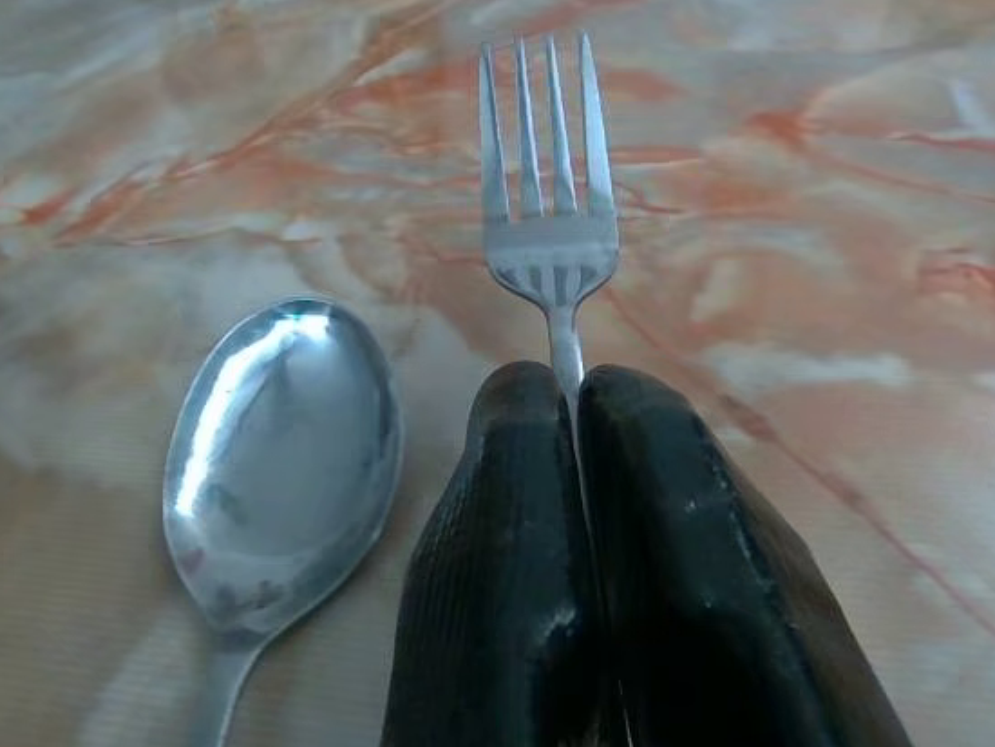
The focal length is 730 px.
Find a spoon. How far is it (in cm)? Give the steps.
Location: (284, 453)
Edges: (197, 724), (336, 307)
Apparent size = sqrt((336 - 197)**2 + (724 - 307)**2) = 440 px
Actual size ~ 7.8 cm
Depth = focal length * actual size / apparent size = 730 * 7.8 / 440 = 12.9 cm
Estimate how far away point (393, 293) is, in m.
0.17
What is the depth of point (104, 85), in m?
0.27
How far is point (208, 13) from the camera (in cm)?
30.3
